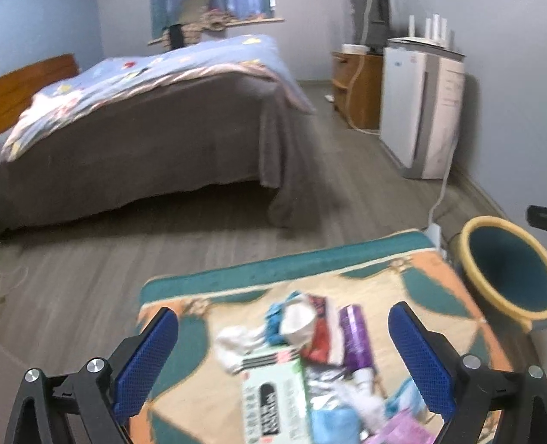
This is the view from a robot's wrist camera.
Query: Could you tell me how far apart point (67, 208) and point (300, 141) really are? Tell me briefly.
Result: approx 99.6 cm
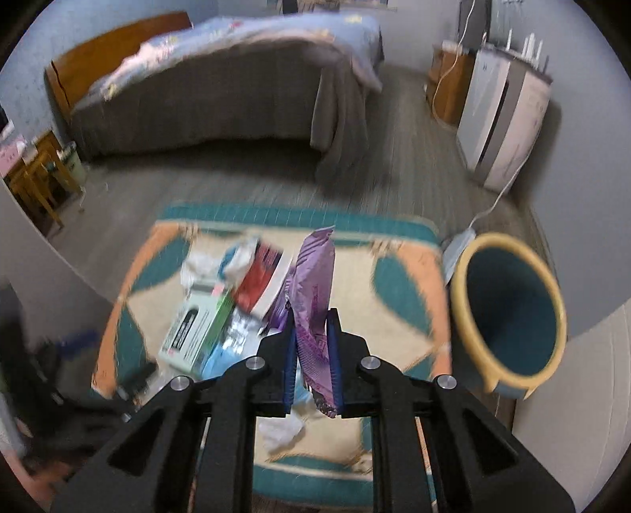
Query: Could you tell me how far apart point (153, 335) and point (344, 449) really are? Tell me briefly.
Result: approx 29.2 cm
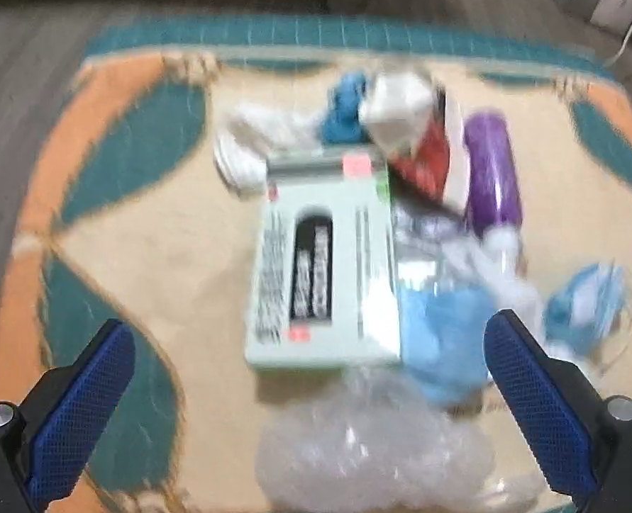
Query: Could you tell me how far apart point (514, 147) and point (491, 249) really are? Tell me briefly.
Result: approx 10.7 cm
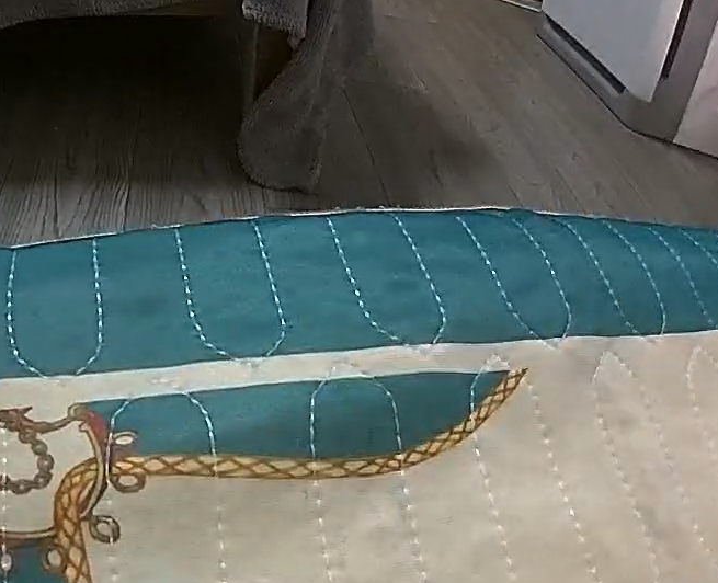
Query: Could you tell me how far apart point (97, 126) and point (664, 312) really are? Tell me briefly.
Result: approx 60.7 cm
